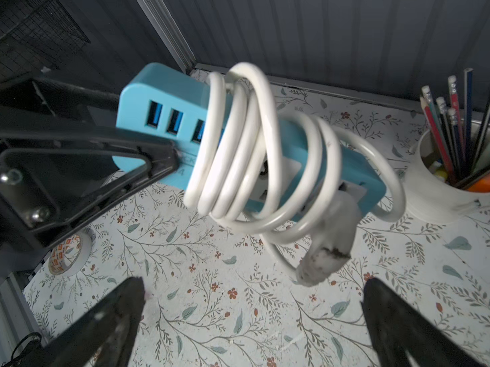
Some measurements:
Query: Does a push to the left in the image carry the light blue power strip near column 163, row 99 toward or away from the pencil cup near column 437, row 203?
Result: away from
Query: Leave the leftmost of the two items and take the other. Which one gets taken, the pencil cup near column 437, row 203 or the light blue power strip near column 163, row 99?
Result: the pencil cup
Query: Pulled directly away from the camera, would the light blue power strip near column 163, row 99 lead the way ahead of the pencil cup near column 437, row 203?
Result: no
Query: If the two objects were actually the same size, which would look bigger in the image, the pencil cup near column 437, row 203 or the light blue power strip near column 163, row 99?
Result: the light blue power strip
